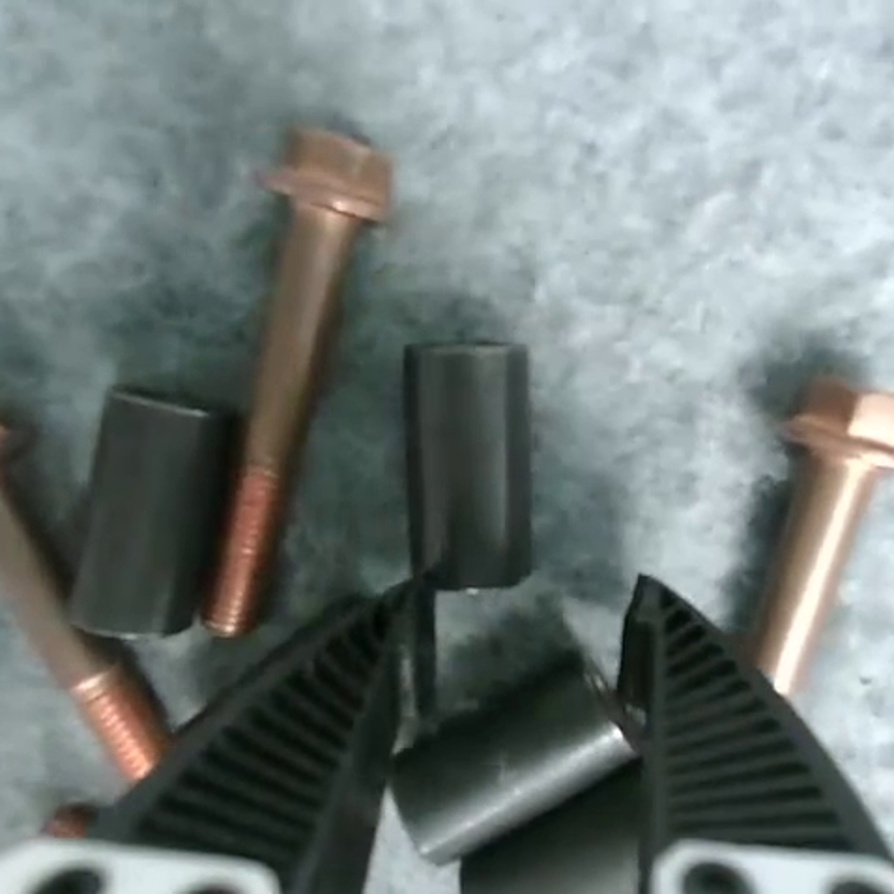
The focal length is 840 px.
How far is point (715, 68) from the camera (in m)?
0.117
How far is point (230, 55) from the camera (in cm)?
12.0
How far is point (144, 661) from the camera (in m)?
0.131
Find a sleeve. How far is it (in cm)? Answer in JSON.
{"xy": [511, 760], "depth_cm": 11.7}
